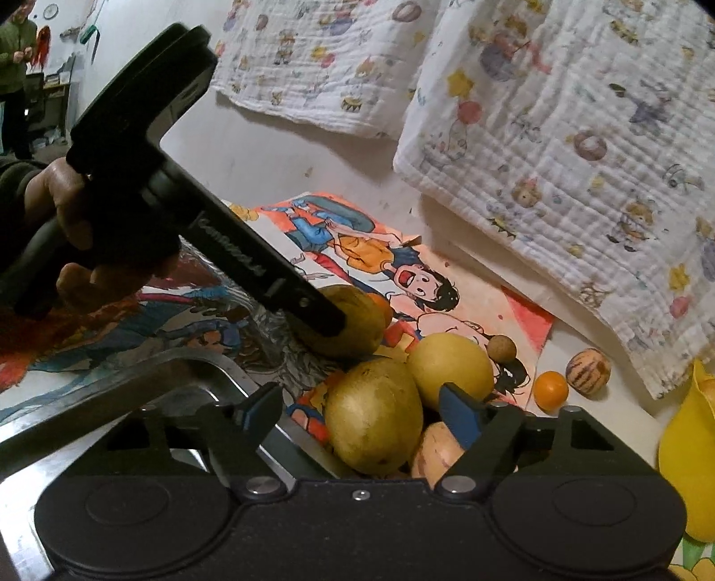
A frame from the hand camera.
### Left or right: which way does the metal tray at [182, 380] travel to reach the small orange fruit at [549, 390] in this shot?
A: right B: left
A

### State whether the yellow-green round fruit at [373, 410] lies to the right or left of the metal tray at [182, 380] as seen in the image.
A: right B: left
A

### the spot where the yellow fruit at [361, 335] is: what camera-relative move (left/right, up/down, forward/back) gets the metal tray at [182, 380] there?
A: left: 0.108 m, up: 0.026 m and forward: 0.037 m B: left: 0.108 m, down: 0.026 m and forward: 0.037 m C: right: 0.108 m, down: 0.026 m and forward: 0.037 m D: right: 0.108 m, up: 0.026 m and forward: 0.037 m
D

